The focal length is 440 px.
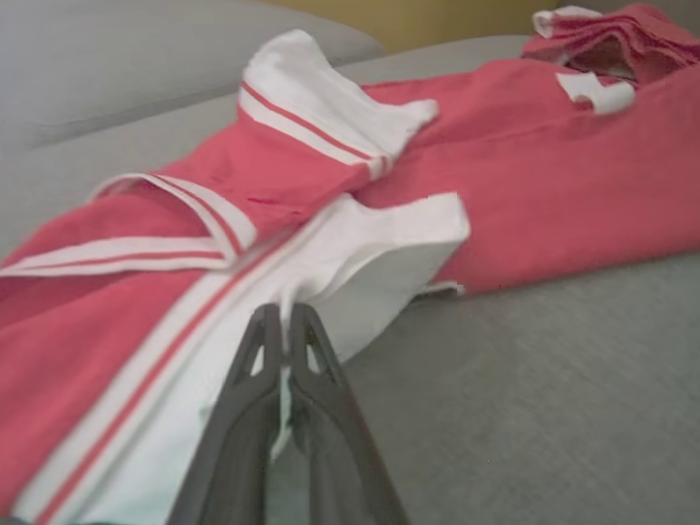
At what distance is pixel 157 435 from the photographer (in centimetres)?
12.1

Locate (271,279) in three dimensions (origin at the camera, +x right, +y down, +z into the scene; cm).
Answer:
(-2.9, 0.6, 16.0)

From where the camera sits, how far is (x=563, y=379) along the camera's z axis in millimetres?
158

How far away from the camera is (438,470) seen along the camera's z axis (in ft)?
0.423

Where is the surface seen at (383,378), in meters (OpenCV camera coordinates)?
(0.011, 0.038, 0.148)

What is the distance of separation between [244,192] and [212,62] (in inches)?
17.84

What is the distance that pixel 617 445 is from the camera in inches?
5.66

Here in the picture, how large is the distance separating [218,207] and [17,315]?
8.2 centimetres

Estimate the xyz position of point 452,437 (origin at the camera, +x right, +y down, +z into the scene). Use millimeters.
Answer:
(31, 53, 137)

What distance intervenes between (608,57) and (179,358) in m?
0.423

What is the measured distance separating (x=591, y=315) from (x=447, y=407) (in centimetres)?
7.5

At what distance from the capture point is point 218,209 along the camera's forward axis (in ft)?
0.548

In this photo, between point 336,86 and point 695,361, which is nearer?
point 695,361

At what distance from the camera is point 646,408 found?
0.155 m

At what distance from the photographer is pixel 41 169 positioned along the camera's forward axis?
253 mm

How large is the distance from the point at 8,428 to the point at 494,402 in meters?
0.149

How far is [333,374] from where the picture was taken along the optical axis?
83 mm

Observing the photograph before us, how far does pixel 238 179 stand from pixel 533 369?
0.140 m

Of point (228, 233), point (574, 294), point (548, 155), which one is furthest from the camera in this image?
point (548, 155)

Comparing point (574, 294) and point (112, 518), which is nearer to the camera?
point (112, 518)

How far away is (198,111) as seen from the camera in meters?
0.336

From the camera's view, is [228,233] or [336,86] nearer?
[228,233]

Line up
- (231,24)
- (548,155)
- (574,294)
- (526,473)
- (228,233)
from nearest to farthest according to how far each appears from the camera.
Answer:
1. (526,473)
2. (228,233)
3. (574,294)
4. (548,155)
5. (231,24)
